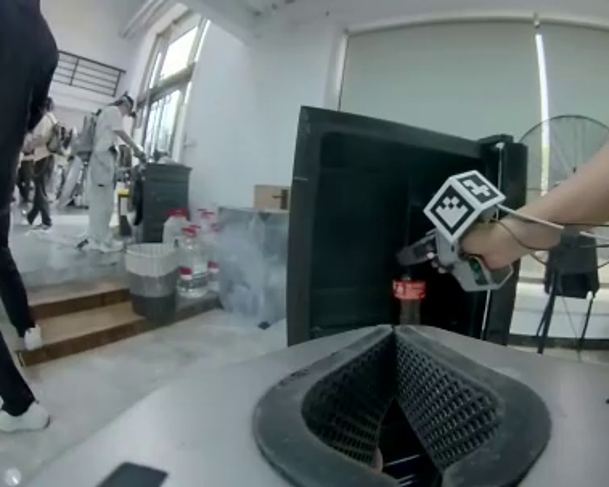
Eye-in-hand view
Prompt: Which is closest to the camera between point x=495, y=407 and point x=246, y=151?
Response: Point x=495, y=407

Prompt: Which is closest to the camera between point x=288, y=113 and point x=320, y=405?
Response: Point x=320, y=405

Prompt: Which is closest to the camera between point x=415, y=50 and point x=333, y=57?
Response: Point x=415, y=50

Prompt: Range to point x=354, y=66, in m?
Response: 1.76 meters

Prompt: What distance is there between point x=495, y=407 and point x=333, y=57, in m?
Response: 2.36 meters

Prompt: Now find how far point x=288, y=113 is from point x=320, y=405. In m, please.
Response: 2.32 meters

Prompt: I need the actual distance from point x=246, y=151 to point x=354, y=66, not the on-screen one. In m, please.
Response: 1.30 meters

